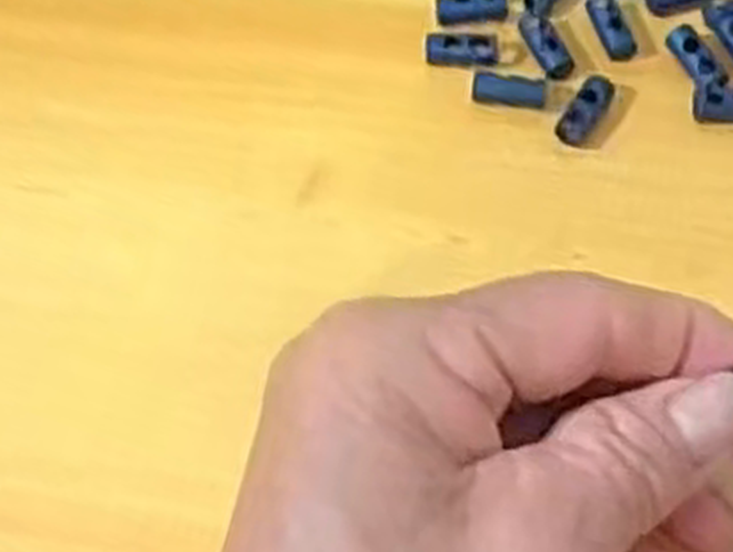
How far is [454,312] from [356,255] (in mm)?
77

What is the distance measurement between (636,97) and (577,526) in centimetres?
13.8

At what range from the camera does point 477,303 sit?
0.222 metres

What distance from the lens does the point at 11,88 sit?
333 mm

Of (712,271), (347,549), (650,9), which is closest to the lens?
(347,549)

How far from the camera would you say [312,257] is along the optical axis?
0.966 ft

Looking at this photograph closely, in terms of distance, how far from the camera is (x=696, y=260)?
0.293m

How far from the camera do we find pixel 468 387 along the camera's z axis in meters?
0.217

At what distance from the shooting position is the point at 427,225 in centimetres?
29.8

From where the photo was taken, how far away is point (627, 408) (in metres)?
0.232

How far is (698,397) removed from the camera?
23.4 cm

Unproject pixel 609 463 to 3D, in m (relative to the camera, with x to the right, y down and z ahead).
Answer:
(0.041, 0.031, 0.219)

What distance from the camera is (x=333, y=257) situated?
0.964 ft

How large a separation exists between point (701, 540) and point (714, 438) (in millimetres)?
24

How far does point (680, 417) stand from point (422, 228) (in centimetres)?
8.6

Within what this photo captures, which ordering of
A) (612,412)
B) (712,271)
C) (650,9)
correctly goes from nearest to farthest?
(612,412) < (712,271) < (650,9)

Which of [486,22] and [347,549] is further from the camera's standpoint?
[486,22]

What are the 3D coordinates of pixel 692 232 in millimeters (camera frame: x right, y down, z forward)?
(75, -10, 297)

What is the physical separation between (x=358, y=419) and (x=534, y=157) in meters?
0.117

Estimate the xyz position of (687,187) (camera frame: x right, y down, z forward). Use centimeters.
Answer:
(7.5, -2.1, 30.2)

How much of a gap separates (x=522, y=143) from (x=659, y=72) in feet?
0.130

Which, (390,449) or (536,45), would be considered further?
(536,45)

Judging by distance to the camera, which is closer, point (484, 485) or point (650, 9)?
point (484, 485)
